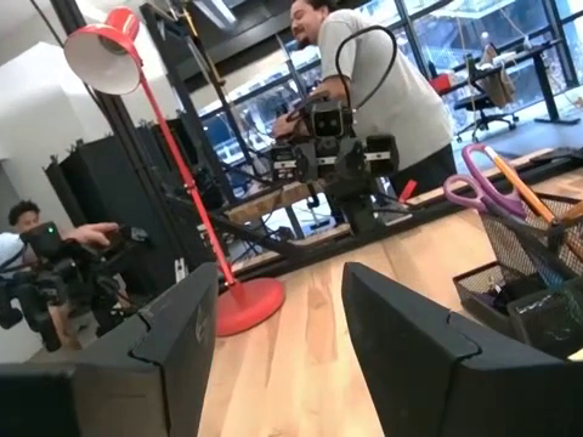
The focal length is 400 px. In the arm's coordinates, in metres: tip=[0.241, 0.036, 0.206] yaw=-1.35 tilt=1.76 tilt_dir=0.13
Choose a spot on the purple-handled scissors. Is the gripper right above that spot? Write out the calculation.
Purple-handled scissors: at (508, 200)
Spot straight below the gripper: below the picture
Offset right in the picture ≈ 0.213 m
Offset up in the picture ≈ 0.281 m
Picture right, in the arm's axes = (cos(yaw), sin(yaw)) = (cos(-1.35), sin(-1.35)) = (0.219, -0.976)
Picture up, in the arm's axes = (-sin(yaw), cos(yaw)) = (0.976, 0.219)
Move = offset right * picture right + offset up * picture up = 0.213 * (0.219, -0.976) + 0.281 * (0.976, 0.219) = (0.321, -0.146) m
New position = tip + move = (0.241, 0.036) + (0.321, -0.146) = (0.562, -0.110) m
Distance to move = sqrt(0.321^2 + (-0.146)^2) = 0.353 m
Lined up (within 0.02 m)? 0.353 >= 0.02, so no
